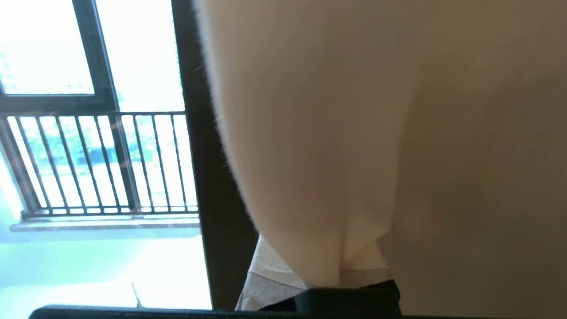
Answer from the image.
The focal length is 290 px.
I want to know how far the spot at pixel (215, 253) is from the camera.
Approximately 38 cm
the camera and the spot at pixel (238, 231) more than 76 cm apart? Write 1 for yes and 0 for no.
0
